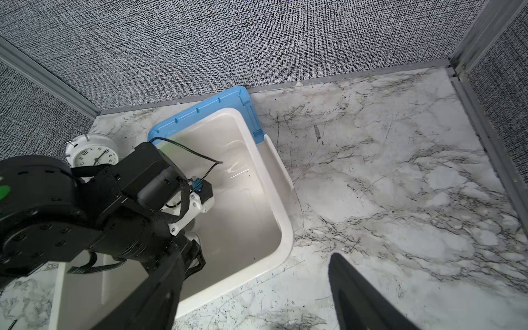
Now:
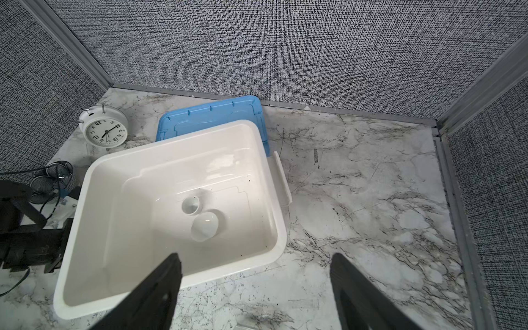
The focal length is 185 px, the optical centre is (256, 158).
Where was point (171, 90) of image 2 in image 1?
[157, 103]
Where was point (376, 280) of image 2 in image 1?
[414, 257]
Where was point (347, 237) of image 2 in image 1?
[370, 214]
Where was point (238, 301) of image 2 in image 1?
[259, 311]
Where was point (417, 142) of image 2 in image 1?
[431, 88]
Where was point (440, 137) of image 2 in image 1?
[457, 76]
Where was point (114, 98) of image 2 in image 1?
[102, 125]
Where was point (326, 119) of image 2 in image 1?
[321, 90]
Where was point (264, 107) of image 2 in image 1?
[253, 94]
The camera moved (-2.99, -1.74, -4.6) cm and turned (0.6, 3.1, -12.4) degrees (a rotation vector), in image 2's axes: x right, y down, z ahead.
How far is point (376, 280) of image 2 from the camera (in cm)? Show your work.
Same point in image 1: (414, 257)
Lens distortion: small, but non-square pixels can throw off triangulation
Estimated depth: about 35.8 cm
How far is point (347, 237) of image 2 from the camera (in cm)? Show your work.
Same point in image 1: (370, 214)
Lens distortion: small
With the camera's turn undone = (370, 214) rotated by (-0.6, -3.1, 12.4) degrees = (343, 236)
Shift in x = 343 - 347 = -4 px, too small to triangulate
Estimated depth: about 39.8 cm
